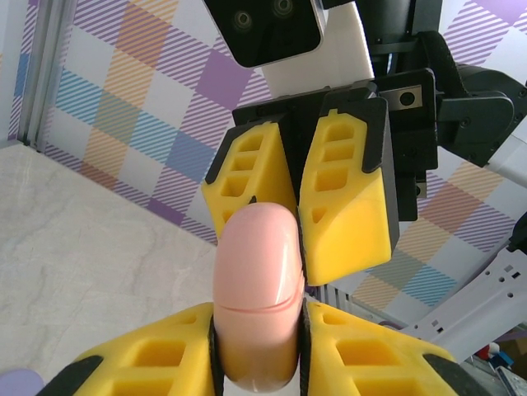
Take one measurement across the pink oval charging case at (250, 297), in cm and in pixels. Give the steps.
Real span ≈ 2.1 cm
Edges: (213, 297), (302, 297)
Span in the image = 302 − 213 = 89 px
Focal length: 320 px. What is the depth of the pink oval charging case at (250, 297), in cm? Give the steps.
Distance = focal length × real span ÷ span in the image = 320 × 2.1 ÷ 89 = 7.6 cm
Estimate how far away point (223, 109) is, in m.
0.651
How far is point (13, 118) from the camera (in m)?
0.662
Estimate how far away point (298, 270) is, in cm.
7.7
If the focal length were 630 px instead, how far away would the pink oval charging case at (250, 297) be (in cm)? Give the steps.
Distance = focal length × real span ÷ span in the image = 630 × 2.1 ÷ 89 = 14.9 cm
